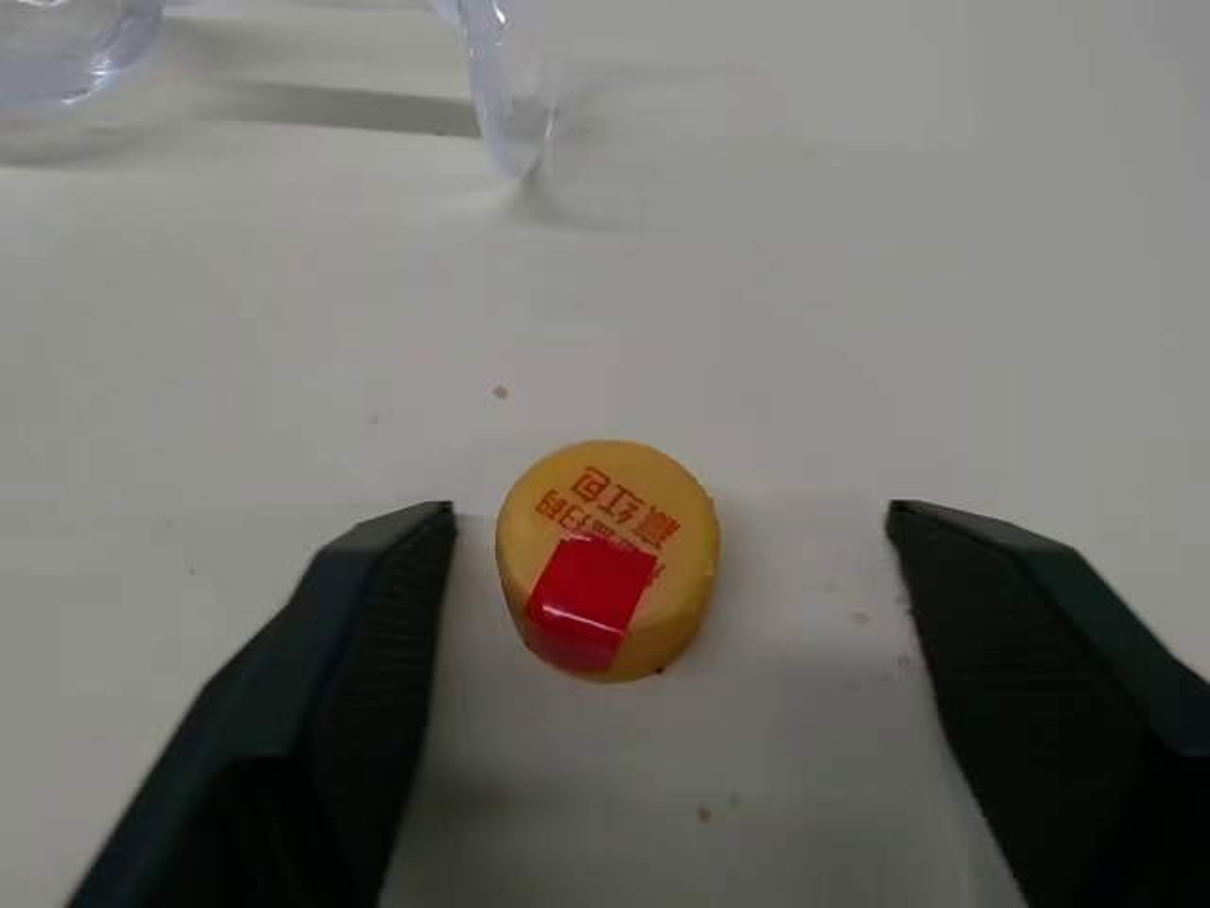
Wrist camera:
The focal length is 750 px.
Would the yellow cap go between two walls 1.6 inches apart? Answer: yes
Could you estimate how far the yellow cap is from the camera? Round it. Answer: The yellow cap sits about 4 inches away.
